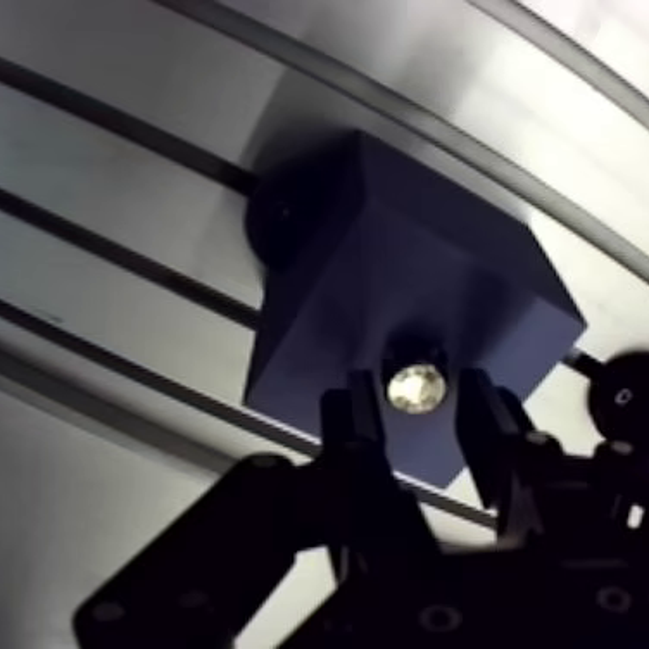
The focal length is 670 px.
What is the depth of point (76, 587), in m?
0.352
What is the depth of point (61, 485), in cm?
30.5
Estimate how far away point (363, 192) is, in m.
0.169
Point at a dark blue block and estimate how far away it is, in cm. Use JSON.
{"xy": [403, 263], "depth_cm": 16.9}
